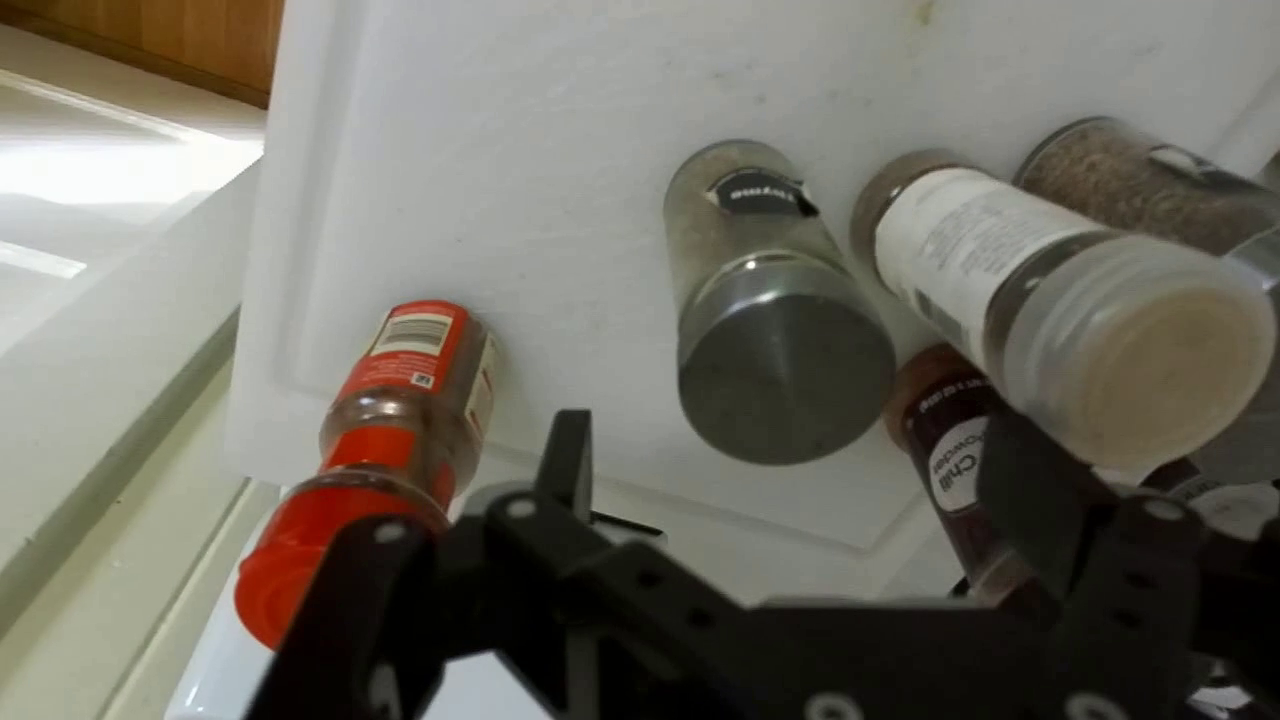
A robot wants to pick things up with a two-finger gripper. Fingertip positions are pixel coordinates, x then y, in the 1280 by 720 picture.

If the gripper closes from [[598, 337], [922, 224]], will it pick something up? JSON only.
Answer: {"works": true}

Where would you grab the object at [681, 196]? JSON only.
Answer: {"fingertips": [[631, 355], [905, 267]]}

